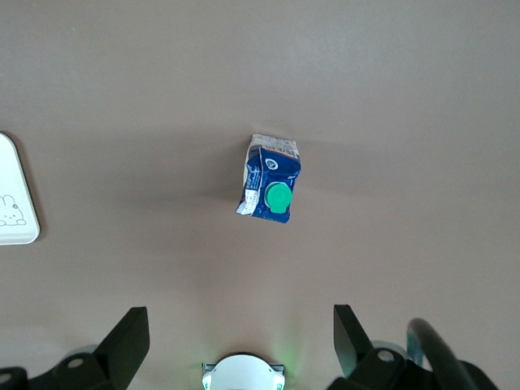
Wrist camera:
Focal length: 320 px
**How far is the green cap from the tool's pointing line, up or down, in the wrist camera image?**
Jog 4.3cm up.

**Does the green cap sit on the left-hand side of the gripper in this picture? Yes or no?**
No

